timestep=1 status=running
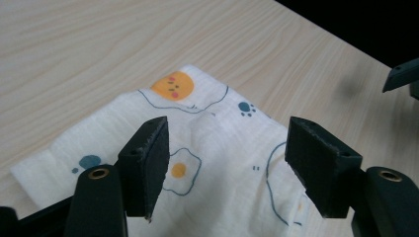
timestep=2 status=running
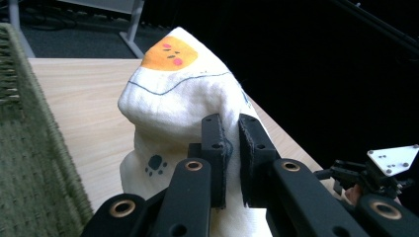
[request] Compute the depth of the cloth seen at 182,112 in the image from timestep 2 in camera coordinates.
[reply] 11.7 centimeters
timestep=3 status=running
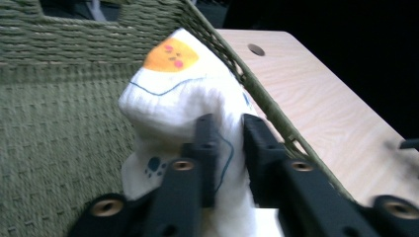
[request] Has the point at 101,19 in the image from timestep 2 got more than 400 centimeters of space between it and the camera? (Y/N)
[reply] N
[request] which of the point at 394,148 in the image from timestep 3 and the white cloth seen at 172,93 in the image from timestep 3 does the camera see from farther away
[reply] The point at 394,148 in the image from timestep 3
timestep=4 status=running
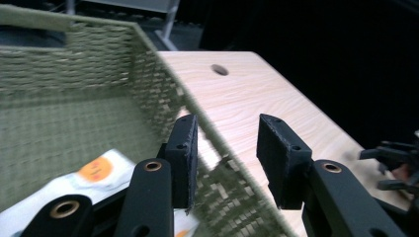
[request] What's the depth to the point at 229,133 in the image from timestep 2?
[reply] 10.1 centimeters
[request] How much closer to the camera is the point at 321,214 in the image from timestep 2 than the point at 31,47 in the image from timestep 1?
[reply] 12.9 centimeters
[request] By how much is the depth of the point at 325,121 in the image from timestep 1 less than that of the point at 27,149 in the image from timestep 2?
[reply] 4.8 centimeters
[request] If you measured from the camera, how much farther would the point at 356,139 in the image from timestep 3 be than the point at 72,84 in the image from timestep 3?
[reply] 18.8 centimeters
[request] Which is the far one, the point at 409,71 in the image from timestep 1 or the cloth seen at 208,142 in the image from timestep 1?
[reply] The point at 409,71 in the image from timestep 1
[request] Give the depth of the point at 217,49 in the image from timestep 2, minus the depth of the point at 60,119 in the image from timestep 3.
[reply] 137.5 centimeters
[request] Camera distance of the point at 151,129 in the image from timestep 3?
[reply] 12.8 centimeters
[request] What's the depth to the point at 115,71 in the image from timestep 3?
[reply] 31.3 centimeters
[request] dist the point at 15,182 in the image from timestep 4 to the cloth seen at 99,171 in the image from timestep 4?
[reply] 7.7 centimeters
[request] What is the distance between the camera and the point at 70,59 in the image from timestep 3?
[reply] 28.0 centimeters
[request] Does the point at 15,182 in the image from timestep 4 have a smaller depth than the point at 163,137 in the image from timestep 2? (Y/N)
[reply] N
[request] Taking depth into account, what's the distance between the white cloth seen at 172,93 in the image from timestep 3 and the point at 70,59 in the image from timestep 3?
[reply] 23.5 centimeters
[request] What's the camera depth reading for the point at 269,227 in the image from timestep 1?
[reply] 11.7 centimeters
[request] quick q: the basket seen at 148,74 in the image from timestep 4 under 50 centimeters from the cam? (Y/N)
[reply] Y
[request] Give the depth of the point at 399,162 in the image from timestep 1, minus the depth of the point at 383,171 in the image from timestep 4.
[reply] -33.2 centimeters
